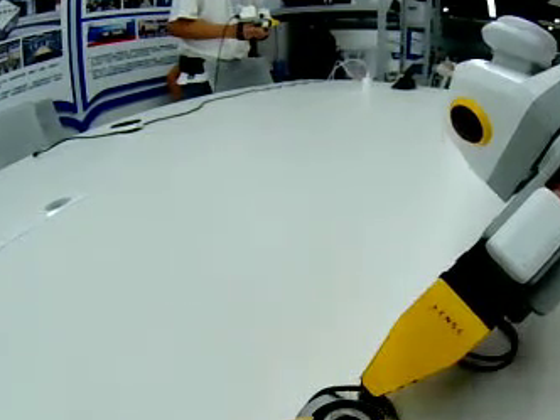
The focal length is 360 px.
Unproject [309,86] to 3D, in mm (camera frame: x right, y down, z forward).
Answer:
(105, -506, 1403)

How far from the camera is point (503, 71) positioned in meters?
0.137

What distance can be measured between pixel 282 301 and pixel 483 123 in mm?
151

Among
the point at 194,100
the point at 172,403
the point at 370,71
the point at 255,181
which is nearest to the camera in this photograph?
the point at 172,403

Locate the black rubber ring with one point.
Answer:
[331,397]

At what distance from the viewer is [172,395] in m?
0.152

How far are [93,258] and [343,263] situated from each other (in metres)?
0.209

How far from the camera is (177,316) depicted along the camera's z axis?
0.674 feet

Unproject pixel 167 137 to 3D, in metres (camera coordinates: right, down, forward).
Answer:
(-0.228, -0.148, 0.688)

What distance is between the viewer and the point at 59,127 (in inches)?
65.34

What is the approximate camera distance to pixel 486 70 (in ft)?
0.466

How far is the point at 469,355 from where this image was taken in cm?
15.1

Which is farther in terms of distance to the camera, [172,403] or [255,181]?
[255,181]

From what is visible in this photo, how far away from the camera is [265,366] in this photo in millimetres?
165

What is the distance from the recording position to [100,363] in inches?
6.76

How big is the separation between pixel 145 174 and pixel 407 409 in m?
0.440

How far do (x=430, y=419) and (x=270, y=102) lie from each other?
0.992 metres
